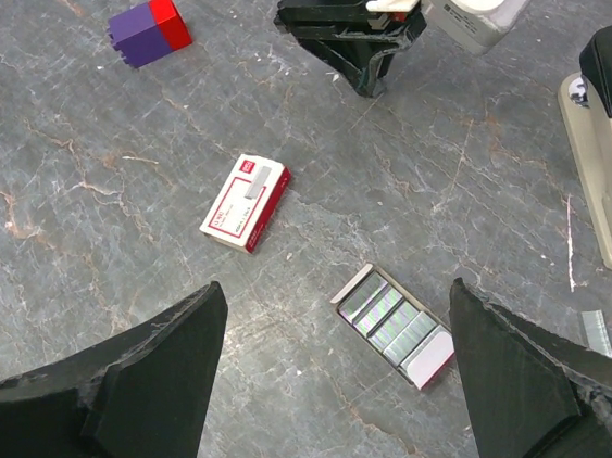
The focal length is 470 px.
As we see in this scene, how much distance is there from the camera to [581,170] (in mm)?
309

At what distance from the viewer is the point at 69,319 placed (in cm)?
34.7

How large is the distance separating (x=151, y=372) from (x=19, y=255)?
34.4cm

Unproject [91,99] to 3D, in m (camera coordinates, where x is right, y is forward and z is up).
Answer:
(-0.188, 0.432, 0.115)

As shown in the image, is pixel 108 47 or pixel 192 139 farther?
pixel 108 47

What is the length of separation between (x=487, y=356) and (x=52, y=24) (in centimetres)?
53.0

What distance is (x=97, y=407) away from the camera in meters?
0.073

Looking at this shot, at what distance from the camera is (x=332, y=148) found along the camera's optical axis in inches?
14.21

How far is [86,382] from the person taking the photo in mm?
74

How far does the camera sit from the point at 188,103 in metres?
0.407

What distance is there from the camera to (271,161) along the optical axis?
34.8 cm

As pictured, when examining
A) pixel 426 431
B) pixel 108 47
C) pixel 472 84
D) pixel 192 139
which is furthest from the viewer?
pixel 108 47

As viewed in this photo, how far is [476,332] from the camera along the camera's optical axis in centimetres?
11.7

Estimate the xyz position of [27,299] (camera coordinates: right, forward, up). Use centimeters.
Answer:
(-20.5, 36.1, -5.2)

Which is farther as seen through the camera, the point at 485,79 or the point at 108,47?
the point at 108,47

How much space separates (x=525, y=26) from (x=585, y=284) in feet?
0.719

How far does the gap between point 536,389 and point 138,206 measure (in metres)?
0.343

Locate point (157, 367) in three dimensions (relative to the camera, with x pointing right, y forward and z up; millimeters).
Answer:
(-29, 95, -28)

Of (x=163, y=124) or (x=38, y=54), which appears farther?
(x=38, y=54)

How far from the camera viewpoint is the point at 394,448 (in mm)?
269

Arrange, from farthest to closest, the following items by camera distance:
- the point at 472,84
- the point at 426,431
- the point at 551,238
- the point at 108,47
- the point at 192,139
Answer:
1. the point at 108,47
2. the point at 192,139
3. the point at 472,84
4. the point at 551,238
5. the point at 426,431

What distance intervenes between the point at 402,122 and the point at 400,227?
88mm

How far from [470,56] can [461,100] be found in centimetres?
4.4
